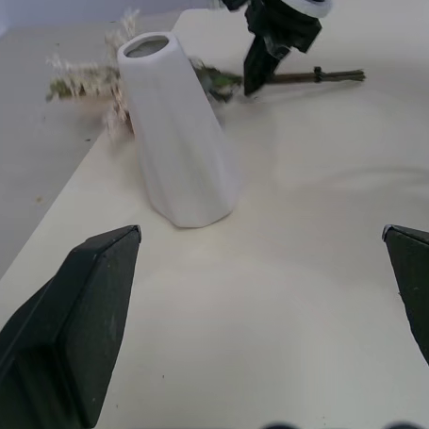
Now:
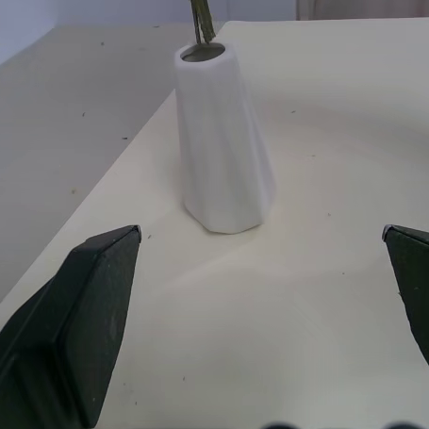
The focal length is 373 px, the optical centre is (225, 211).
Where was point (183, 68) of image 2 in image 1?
[127, 64]
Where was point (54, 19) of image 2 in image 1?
[4, 22]
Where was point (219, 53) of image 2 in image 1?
[162, 45]
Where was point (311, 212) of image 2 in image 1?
[278, 198]
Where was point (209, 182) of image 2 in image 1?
[171, 178]
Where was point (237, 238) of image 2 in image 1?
[206, 231]
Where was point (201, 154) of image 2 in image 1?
[158, 150]
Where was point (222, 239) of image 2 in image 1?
[191, 233]
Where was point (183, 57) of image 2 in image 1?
[127, 54]
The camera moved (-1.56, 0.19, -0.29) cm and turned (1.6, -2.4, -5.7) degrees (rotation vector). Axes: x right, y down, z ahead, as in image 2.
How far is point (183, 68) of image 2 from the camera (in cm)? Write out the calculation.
Same point in image 1: (127, 64)
Lens distortion: small
With the camera's turn undone = (127, 64) rotated by (-1.6, 2.4, 5.7) degrees = (159, 69)
Disparity in x = 159 - 183 = -24 px
Pixels from centre = 159 - 225 = -66 px
Depth = (focal length * move right - pixels from centre * move ahead) / disparity = (373 * (-1.56) - (-66) * (-0.29)) / (-24) = (-581.88 - 19.14) / (-24) = -601.02 / (-24) = 25.0 cm
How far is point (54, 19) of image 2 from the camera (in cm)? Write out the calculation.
Same point in image 1: (4, 22)
Lens distortion: too large to triangulate
Estimated depth: about 76.0 cm
